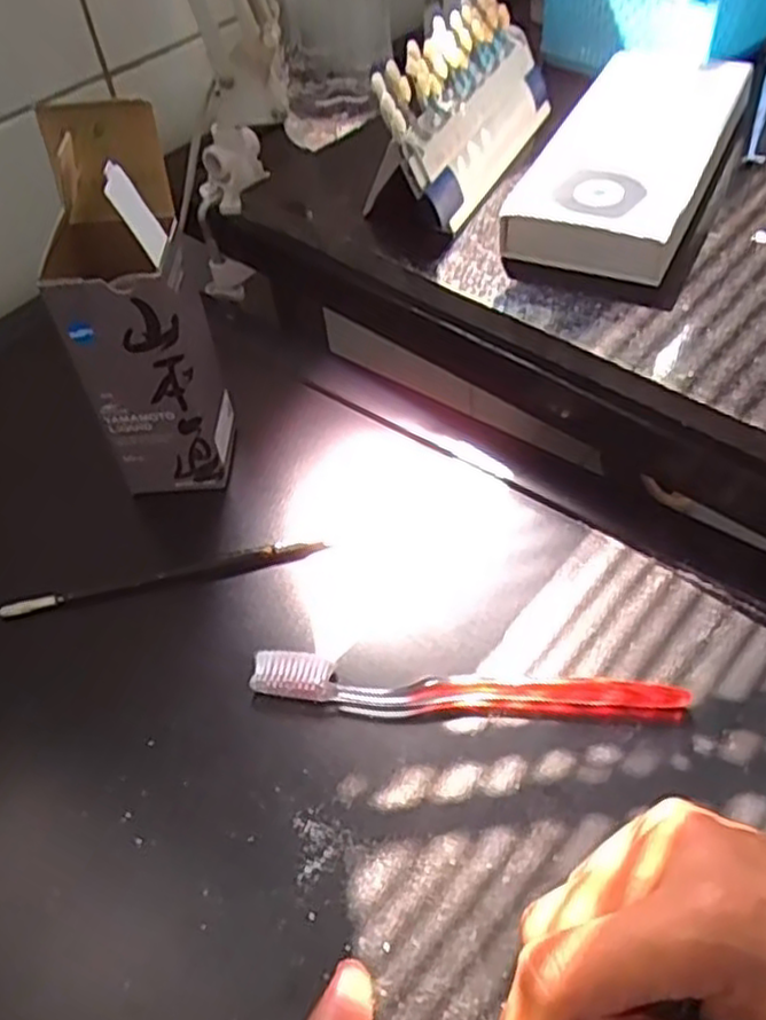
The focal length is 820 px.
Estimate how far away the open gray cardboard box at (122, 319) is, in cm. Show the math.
Edges: (91, 102), (160, 493)
Actual size parallel to the image plane ≈ 20.2 cm
Size in the image = √((160 - 91)² + (493 - 102)²) = 397 px
Depth = focal length × actual size / size in the image = 820 × 20.2 / 397 = 41.7 cm
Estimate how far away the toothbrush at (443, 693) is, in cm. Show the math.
Edges: (251, 676), (682, 715)
Actual size parallel to the image plane ≈ 19.1 cm
Size in the image = √((682 - 251)² + (715 - 676)²) = 433 px
Depth = focal length × actual size / size in the image = 820 × 19.1 / 433 = 36.2 cm
